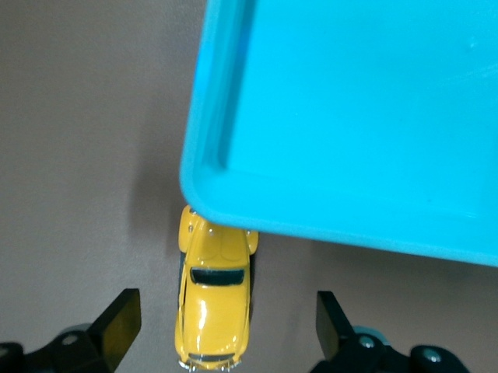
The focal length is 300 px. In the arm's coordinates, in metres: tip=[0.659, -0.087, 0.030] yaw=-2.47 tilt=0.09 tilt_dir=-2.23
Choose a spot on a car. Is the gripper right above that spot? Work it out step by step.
Car: at (215, 301)
Going straight down, the gripper lands at: (230, 289)
Error right in the image ≈ -0.009 m
Error up in the image ≈ -0.006 m
Image right, in the arm's axes = (cos(yaw), sin(yaw)) = (cos(-2.47), sin(-2.47)) = (-0.783, -0.622)
Image up, in the arm's axes = (-sin(yaw), cos(yaw)) = (0.622, -0.783)
Move = error right * image right + error up * image up = -0.009 * (-0.783, -0.622) + (-0.006) * (0.622, -0.783) = (0.003, 0.010) m
Goal = tip + move = (0.659, -0.087) + (0.003, 0.010) = (0.662, -0.077) m
Distance to move = sqrt(0.003^2 + 0.010^2) = 0.010 m
Lined up (within 0.02 m)? 0.010 < 0.02, so yes
